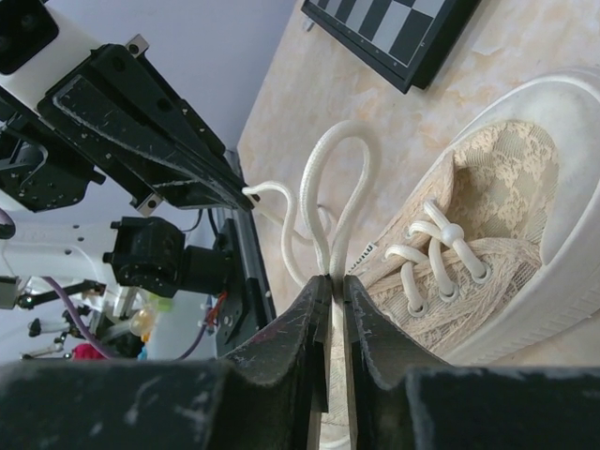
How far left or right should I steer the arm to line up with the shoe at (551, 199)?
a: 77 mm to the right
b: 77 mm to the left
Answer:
a: 77 mm to the right
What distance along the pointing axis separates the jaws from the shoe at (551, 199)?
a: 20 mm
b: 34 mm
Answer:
a: 20 mm
